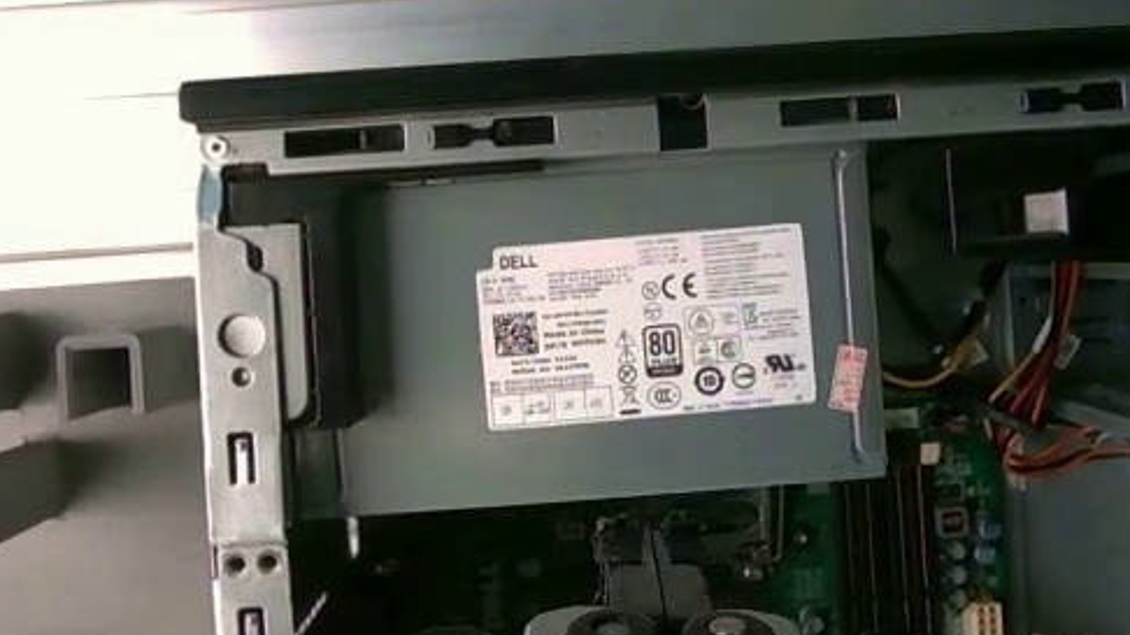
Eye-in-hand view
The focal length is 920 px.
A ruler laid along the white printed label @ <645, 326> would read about 3in.
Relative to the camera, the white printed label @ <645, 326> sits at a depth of 8in.
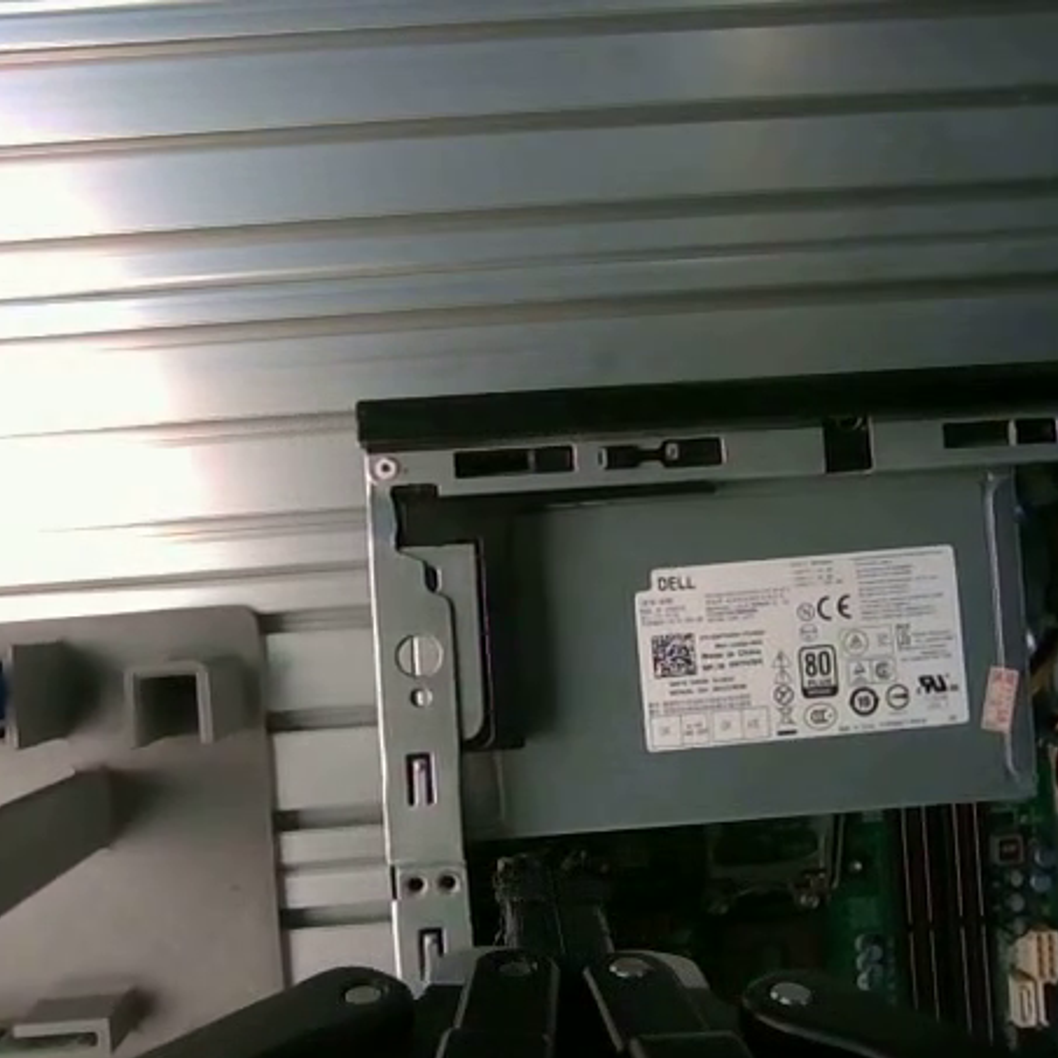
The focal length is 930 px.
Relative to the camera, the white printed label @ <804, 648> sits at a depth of 9in.
